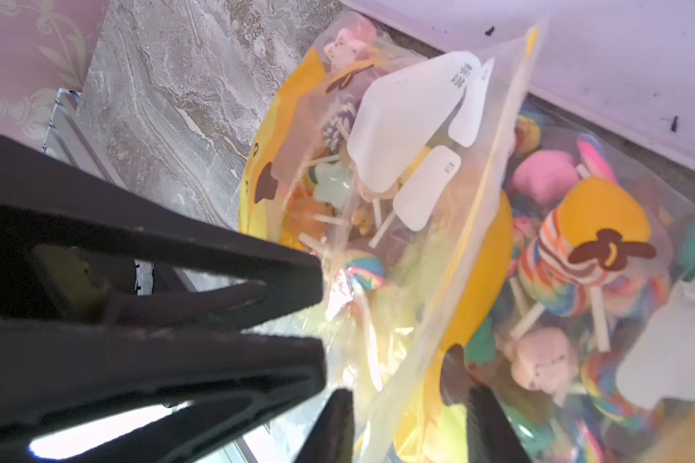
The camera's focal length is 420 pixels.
fingertip-to-candies near <557, 273> lateral offset ... Right 49 millimeters.
gripper approach distance the candies near <557, 273> ... 47 millimeters.
